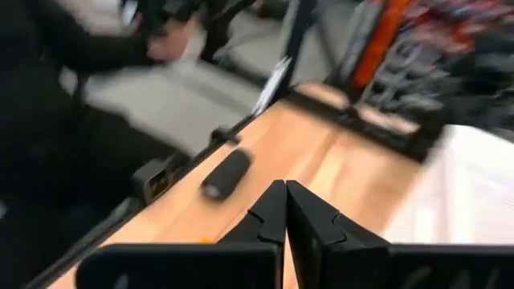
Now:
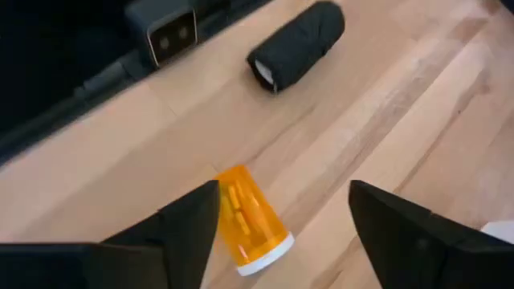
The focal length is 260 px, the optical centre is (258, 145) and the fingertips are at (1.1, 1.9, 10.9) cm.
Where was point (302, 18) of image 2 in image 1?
[226, 160]
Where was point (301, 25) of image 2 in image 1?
[226, 163]
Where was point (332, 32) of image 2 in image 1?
[244, 164]
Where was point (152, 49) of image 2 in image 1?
[146, 191]
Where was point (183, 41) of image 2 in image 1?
[163, 185]
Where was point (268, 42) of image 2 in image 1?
[210, 175]
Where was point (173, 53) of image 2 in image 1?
[157, 193]
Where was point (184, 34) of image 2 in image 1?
[163, 181]
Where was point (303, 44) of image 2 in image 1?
[230, 172]
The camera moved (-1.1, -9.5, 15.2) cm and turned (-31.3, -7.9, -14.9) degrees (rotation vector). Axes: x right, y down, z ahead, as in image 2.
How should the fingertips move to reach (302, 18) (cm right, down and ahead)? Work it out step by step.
Match in image 1: (226, 160)
Lens distortion: small
With the camera's turn undone = (226, 160) rotated by (31.3, 7.9, 14.9) degrees = (278, 3)
Parallax in x = 278 − 302 = -24 px
Pixels from centre = 278 − 258 = 20 px
Depth = (focal length × move right − pixels from centre × move ahead) / parallax = (260 × (-1.1) − 20 × 15.2) / (-24) = (-286 − 304) / (-24) = -590 / (-24) = 24.6 cm
Right of the camera = (x − centre x) × depth / focal length = (302 − 258) × 24.6 / 260 = 4.2 cm
Down from the camera = (y − centre y) × depth / focal length = (18 − 145) × 24.6 / 260 = -12.0 cm
From the fingertips = (right, down, depth) − fingertips = (4.2, -12.0, 24.6) − (1.1, 1.9, 10.9) = (3.1, -13.9, 13.7) cm
Is that point where the fingertips would close? no
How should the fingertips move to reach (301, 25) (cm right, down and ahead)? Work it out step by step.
Match in image 1: (226, 163)
Lens distortion: small
With the camera's turn undone = (226, 163) rotated by (31.3, 7.9, 14.9) degrees = (277, 7)
Parallax in x = 277 − 301 = -24 px
Pixels from centre = 277 − 258 = 19 px
Depth = (focal length × move right − pixels from centre × move ahead) / parallax = (260 × (-1.1) − 19 × 15.2) / (-24) = (-286 − 288.8) / (-24) = -574.8 / (-24) = 23.9 cm
Right of the camera = (x − centre x) × depth / focal length = (301 − 258) × 23.9 / 260 = 4.0 cm
Down from the camera = (y − centre y) × depth / focal length = (25 − 145) × 23.9 / 260 = -11.0 cm
From the fingertips = (right, down, depth) − fingertips = (4.0, -11.0, 23.9) − (1.1, 1.9, 10.9) = (2.9, -12.9, 13.0) cm
Is that point where the fingertips would close? no
